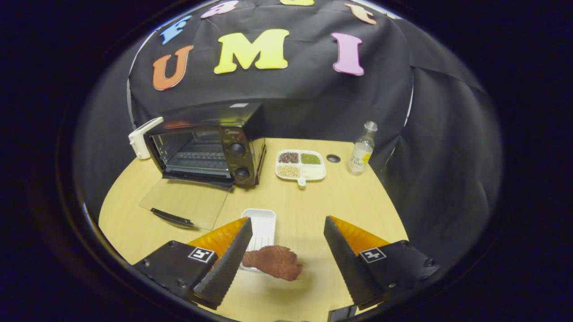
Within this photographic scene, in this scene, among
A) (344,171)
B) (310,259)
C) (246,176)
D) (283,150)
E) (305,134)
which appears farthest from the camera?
(305,134)

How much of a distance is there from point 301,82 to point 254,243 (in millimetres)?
671

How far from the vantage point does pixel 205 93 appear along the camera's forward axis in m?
0.522

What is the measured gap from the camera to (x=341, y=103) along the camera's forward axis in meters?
0.593

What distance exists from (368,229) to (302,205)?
0.594 feet

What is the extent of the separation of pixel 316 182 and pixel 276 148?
234 mm

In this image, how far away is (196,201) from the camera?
0.309 m

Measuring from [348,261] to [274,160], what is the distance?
43.3 cm

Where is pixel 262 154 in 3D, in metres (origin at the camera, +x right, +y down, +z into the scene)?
(-0.088, -0.030, 0.457)

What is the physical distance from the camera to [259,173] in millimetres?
420

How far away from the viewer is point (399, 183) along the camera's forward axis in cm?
64.9

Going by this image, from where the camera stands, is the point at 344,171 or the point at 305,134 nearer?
the point at 344,171

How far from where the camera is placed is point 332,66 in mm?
481

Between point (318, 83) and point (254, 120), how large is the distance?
40.8cm

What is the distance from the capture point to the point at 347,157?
20.23 inches

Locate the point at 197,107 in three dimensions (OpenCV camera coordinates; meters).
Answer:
(-0.466, -0.321, 0.552)

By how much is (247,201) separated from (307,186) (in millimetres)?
166

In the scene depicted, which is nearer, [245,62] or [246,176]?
[246,176]

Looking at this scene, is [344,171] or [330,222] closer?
[330,222]

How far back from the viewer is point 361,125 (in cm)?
65.4

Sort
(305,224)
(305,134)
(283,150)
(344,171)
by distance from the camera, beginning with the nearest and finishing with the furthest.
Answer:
(305,224)
(344,171)
(283,150)
(305,134)

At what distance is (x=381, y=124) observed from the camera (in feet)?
2.098

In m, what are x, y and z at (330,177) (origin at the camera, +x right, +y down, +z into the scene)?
(0.119, 0.049, 0.421)
